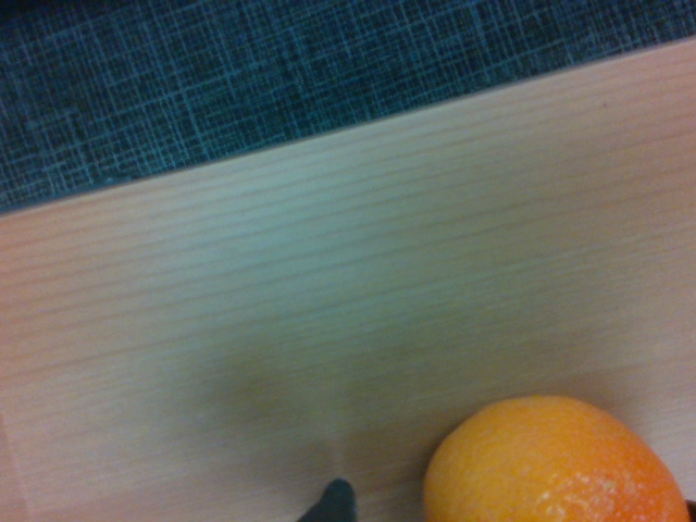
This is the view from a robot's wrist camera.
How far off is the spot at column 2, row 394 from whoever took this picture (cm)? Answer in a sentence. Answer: That's 12.3 centimetres.
